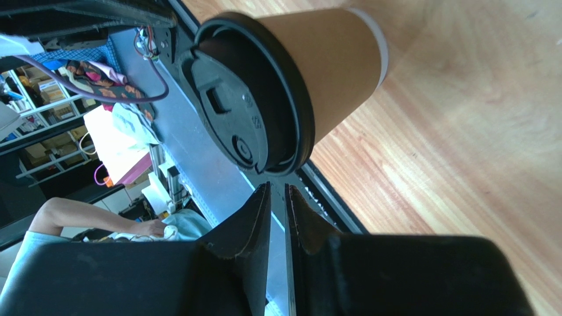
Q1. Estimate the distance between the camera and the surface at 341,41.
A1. The camera is 146 millimetres from the surface at 341,41.

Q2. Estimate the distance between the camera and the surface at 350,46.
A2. The camera is 150 millimetres from the surface at 350,46.

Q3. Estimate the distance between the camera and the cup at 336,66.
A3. The camera is 141 millimetres from the cup at 336,66.

